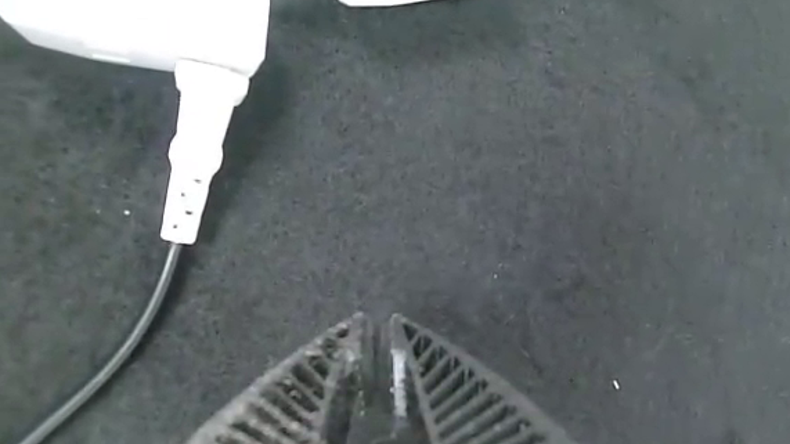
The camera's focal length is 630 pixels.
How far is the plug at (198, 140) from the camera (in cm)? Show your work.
True size ~ 3.8 cm
Opposite edges: (178, 242), (213, 67)
Size in pixels = sqrt((213 - 178)**2 + (242 - 67)**2) = 178 px
Depth = focal length * true size / size in pixels = 630 * 3.8 / 178 = 13.4 cm
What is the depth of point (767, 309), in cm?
20.7
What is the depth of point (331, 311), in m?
0.153
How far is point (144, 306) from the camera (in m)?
0.138
